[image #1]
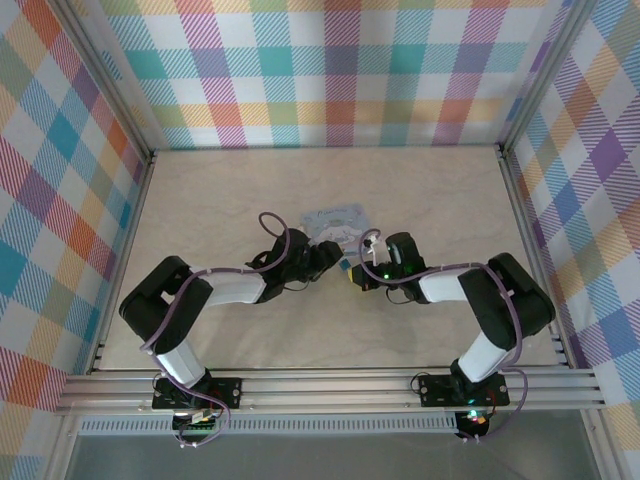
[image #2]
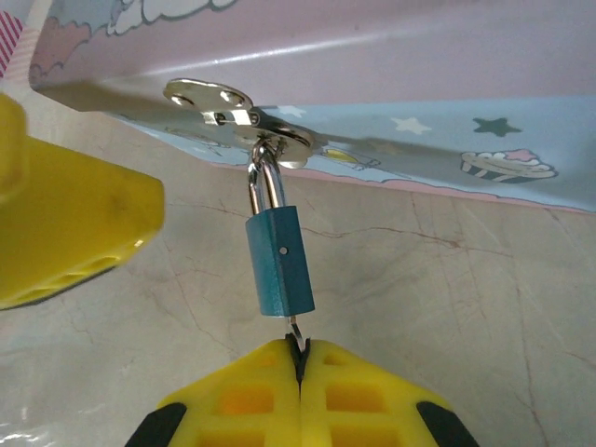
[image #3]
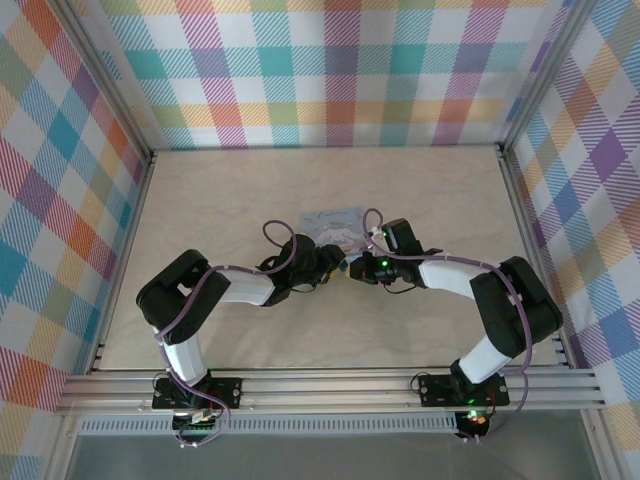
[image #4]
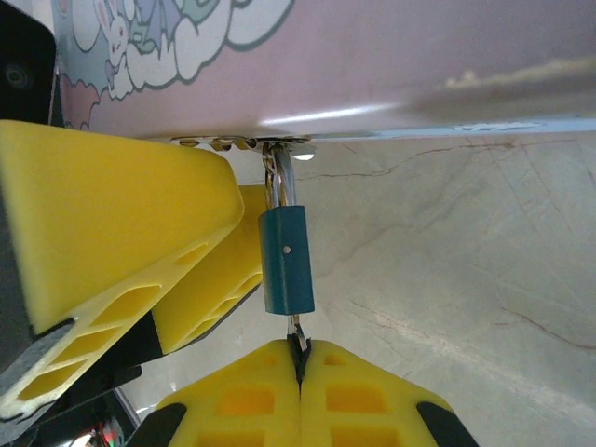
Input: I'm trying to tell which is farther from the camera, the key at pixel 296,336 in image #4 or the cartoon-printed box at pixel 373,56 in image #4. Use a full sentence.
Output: Between the key at pixel 296,336 in image #4 and the cartoon-printed box at pixel 373,56 in image #4, the greater distance from the camera belongs to the key.
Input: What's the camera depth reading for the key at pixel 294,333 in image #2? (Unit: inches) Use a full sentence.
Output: In camera coordinates, the key at pixel 294,333 in image #2 has a depth of 3.6 in.
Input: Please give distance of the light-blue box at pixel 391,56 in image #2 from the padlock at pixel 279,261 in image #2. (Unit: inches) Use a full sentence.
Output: The distance from the light-blue box at pixel 391,56 in image #2 to the padlock at pixel 279,261 in image #2 is 1.9 in.
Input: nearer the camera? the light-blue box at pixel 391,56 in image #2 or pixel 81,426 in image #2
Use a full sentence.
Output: Checking the light-blue box at pixel 391,56 in image #2 against pixel 81,426 in image #2, the one with less depth is the light-blue box at pixel 391,56 in image #2.
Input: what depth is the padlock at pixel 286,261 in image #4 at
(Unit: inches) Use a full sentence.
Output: The distance from the camera to the padlock at pixel 286,261 in image #4 is 3.2 in.
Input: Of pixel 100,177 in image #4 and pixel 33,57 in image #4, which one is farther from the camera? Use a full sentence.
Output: Of pixel 33,57 in image #4 and pixel 100,177 in image #4, the one farther from the camera is pixel 33,57 in image #4.
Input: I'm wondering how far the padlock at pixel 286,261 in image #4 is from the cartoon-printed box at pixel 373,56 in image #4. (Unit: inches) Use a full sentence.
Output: Taking depth into account, the cartoon-printed box at pixel 373,56 in image #4 and the padlock at pixel 286,261 in image #4 are 1.9 in apart.
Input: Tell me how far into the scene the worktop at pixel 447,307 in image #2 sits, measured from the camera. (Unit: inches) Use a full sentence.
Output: Measured from the camera, the worktop at pixel 447,307 in image #2 is 3.9 in away.
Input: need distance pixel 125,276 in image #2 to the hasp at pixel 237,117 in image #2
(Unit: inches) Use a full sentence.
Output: The estimated distance from the hasp at pixel 237,117 in image #2 to pixel 125,276 in image #2 is 5.9 in.
